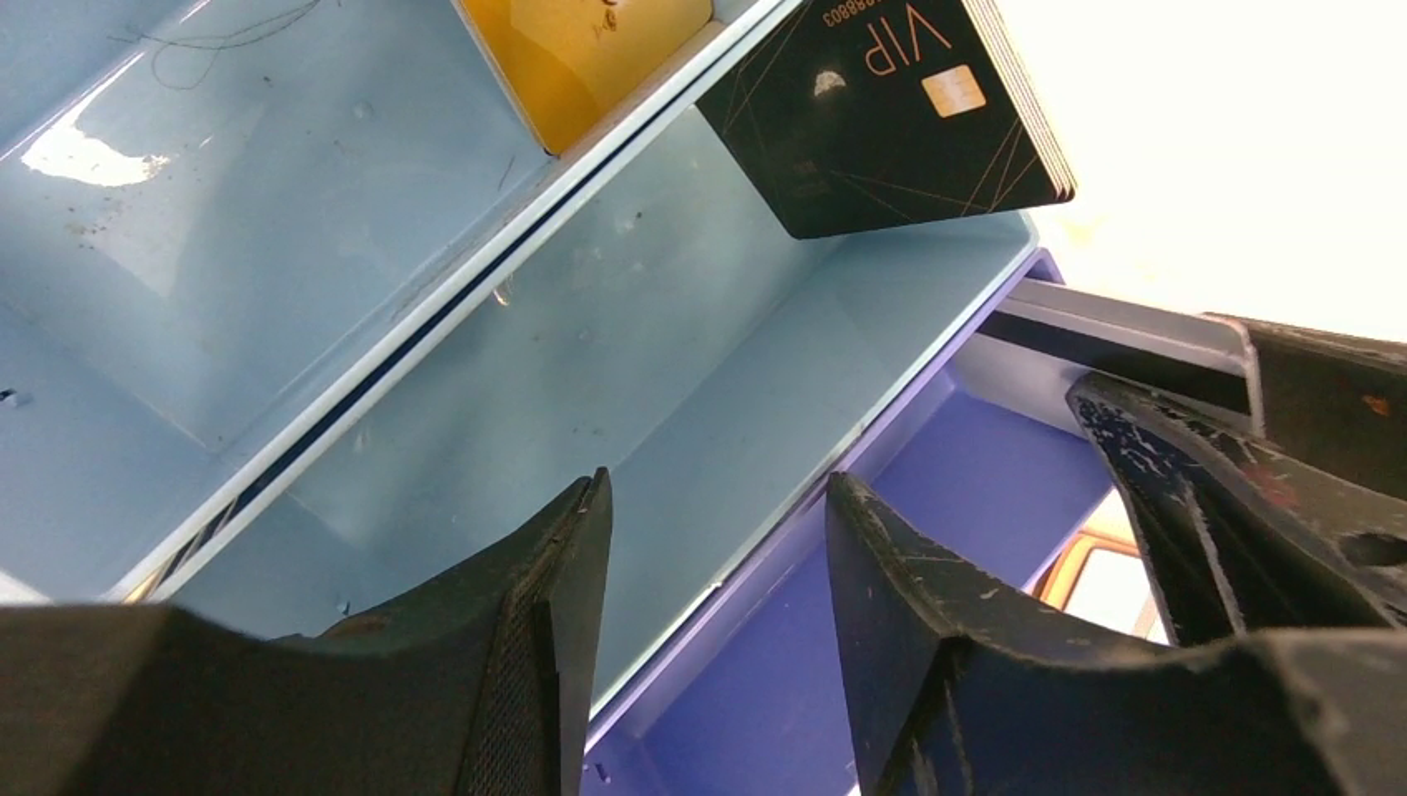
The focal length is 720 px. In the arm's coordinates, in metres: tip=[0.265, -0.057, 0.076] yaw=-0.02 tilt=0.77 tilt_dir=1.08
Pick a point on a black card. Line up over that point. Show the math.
Black card: pixel (861, 115)
Spot straight below the gripper: (630, 428)
Error right in the image: about 0.035 m
Error up in the image: about 0.077 m
Image right, in the arm's axes = (cos(yaw), sin(yaw)) = (cos(-0.02), sin(-0.02)) = (1.000, -0.020)
Image up, in the arm's axes = (-sin(yaw), cos(yaw)) = (0.020, 1.000)
Move = error right * image right + error up * image up = 0.035 * (1.000, -0.020) + 0.077 * (0.020, 1.000) = (0.037, 0.076) m
New position = tip + move = (0.265, -0.057) + (0.037, 0.076) = (0.302, 0.019) m
Length of the move = sqrt(0.037^2 + 0.076^2) = 0.085 m
Lined up before moving (within 0.02 m)? 0.085 >= 0.02, so no
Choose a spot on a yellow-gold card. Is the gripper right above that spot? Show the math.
Yellow-gold card: pixel (573, 50)
Spot straight below the gripper: (630, 428)
Error right in the image: about -0.019 m
Error up in the image: about 0.091 m
Image right, in the arm's axes = (cos(yaw), sin(yaw)) = (cos(-0.02), sin(-0.02)) = (1.000, -0.020)
Image up, in the arm's axes = (-sin(yaw), cos(yaw)) = (0.020, 1.000)
Move = error right * image right + error up * image up = -0.019 * (1.000, -0.020) + 0.091 * (0.020, 1.000) = (-0.017, 0.091) m
New position = tip + move = (0.265, -0.057) + (-0.017, 0.091) = (0.248, 0.034) m
Length of the move = sqrt((-0.017)^2 + 0.091^2) = 0.093 m
Lined up (within 0.02 m)? 0.093 >= 0.02, so no
